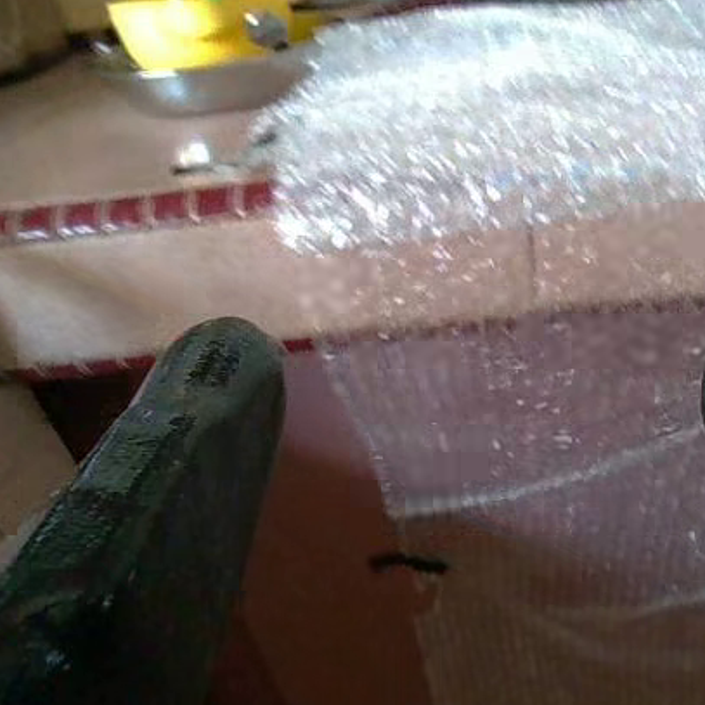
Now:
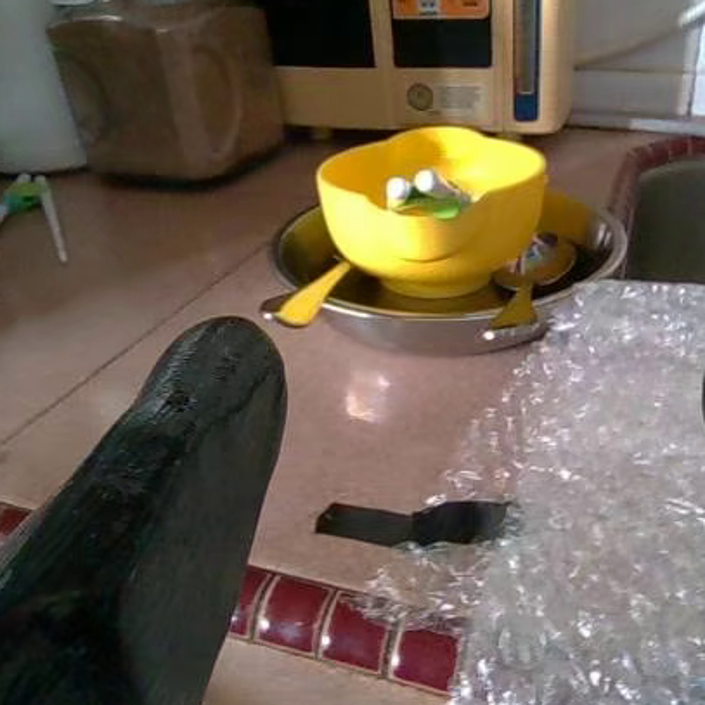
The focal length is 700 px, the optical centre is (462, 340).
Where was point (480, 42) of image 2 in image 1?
out of view
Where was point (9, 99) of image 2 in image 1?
out of view
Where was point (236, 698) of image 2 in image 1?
[141, 300]
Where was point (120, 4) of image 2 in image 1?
out of view
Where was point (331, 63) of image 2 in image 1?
out of view
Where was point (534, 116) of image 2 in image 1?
out of view
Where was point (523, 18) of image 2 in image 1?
out of view
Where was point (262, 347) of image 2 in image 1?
on the gripper
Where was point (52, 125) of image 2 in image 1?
out of view
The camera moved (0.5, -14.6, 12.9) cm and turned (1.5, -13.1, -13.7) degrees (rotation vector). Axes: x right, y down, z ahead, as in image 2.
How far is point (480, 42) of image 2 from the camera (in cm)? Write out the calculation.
Match in image 1: out of view, so can't triangulate
Depth by eye ≈ 47.7 cm
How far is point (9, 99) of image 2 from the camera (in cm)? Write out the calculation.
Match in image 1: out of view, so can't triangulate
Depth by eye ≈ 47.5 cm
